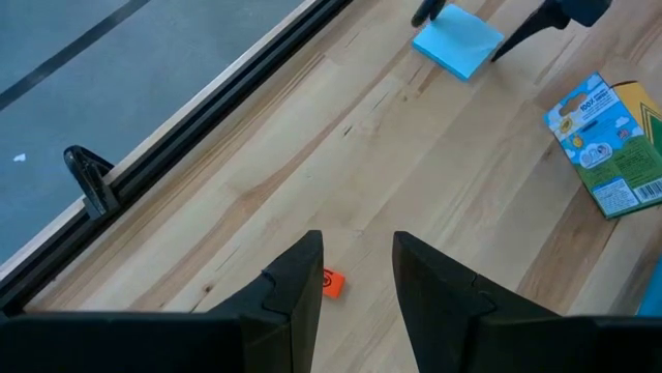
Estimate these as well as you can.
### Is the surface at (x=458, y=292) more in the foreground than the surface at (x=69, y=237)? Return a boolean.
true

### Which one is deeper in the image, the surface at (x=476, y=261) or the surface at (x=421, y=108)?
the surface at (x=421, y=108)

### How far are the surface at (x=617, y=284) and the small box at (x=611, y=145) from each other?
125 millimeters

